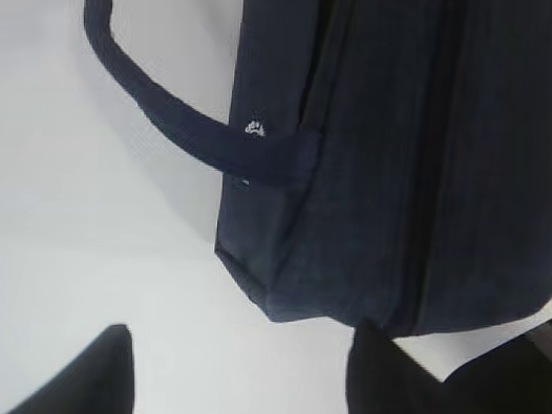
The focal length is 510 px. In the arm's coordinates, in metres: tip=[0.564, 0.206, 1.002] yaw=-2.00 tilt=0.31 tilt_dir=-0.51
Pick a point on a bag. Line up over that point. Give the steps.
Bag: at (389, 168)
Going straight down, the gripper lands at: (226, 246)
Offset right in the image: about 0.054 m
Offset up in the image: about 0.048 m
Image right, in the arm's axes = (cos(yaw), sin(yaw)) = (cos(-2.00), sin(-2.00)) = (-0.416, -0.909)
Image up, in the arm's axes = (-sin(yaw), cos(yaw)) = (0.909, -0.416)
Move = offset right * image right + offset up * image up = 0.054 * (-0.416, -0.909) + 0.048 * (0.909, -0.416) = (0.021, -0.069) m
Target = tip + move = (0.564, 0.206) + (0.021, -0.069) = (0.585, 0.137) m
Distance to move = sqrt(0.021^2 + (-0.069)^2) = 0.072 m
Lined up before the move (within 0.02 m)? 0.072 >= 0.02, so no
